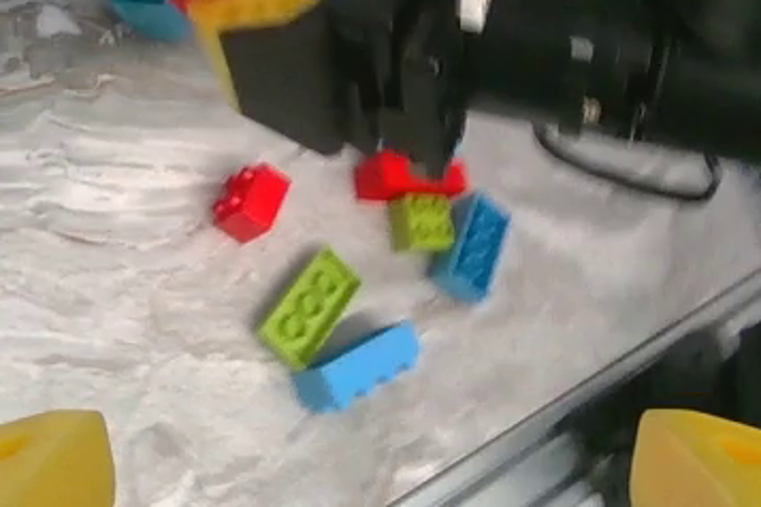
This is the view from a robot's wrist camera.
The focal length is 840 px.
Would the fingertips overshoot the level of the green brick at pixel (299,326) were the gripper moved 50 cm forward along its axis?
Yes.
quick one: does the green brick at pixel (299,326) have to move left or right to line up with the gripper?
right
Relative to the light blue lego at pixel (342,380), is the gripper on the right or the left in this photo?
right
